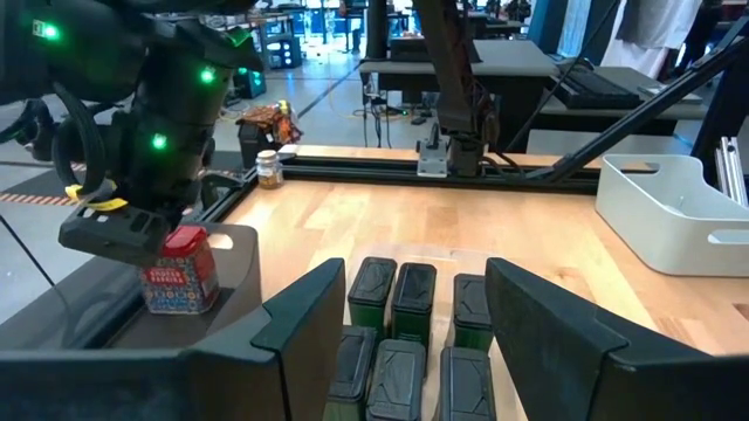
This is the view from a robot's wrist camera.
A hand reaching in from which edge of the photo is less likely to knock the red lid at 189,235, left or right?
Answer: right
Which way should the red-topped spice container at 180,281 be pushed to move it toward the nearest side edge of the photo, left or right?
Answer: left
